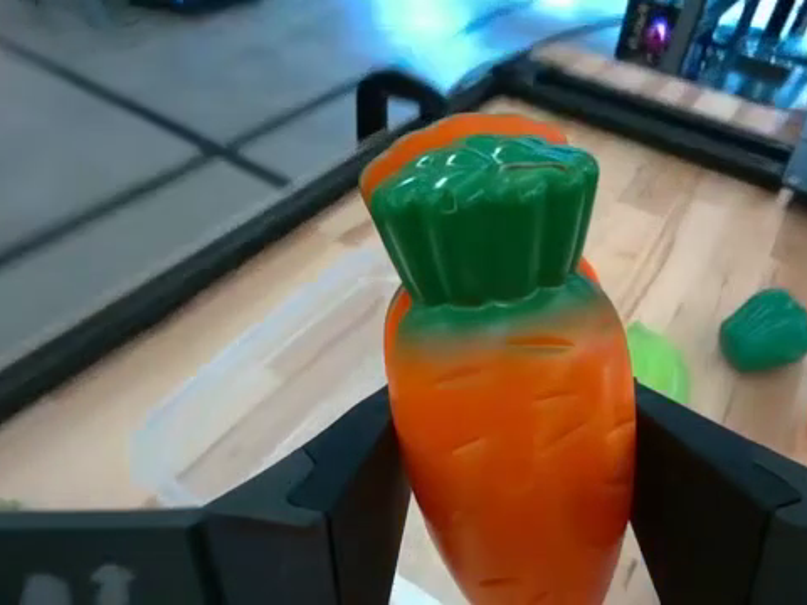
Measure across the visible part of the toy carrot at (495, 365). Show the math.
Real size ~ 3.4 cm
Opposite edges: (388, 380), (626, 348)
Size in pixels = sqrt((626 - 388)**2 + (380 - 348)**2) = 240 px
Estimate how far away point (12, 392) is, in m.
0.29
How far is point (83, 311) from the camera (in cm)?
32.6
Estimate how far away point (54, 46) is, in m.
2.51
